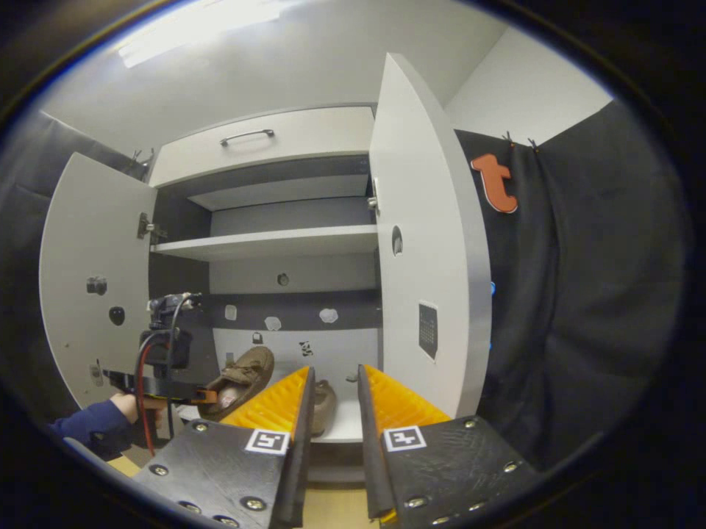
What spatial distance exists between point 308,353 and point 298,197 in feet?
1.651

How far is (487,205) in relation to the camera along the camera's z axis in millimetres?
638

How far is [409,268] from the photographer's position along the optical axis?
207mm

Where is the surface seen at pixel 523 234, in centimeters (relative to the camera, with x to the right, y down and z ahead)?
(56.7, -11.7, 63.1)

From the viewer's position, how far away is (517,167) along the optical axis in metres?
0.667

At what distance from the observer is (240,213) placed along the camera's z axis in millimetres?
633

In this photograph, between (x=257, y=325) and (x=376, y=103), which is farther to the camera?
(x=257, y=325)

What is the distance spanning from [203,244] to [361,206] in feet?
1.454

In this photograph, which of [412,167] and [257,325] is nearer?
[412,167]

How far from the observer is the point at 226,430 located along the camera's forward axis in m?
0.055

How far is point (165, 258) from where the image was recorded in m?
0.395

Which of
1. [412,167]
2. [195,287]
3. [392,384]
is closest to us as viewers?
[392,384]

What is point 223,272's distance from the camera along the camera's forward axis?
639 millimetres

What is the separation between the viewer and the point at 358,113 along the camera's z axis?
374mm

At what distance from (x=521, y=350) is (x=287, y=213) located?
2.991 ft

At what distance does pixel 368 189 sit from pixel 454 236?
491 millimetres

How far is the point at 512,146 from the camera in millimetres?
705

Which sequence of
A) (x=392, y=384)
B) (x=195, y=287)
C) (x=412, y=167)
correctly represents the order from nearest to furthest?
(x=392, y=384), (x=412, y=167), (x=195, y=287)

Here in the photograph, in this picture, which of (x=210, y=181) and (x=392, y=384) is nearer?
(x=392, y=384)

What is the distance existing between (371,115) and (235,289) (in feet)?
2.052

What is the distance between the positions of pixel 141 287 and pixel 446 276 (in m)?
0.484

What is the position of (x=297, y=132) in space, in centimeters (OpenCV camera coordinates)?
(-9.5, -27.3, 35.9)

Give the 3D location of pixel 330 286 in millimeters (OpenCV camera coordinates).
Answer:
(-62, 69, 656)
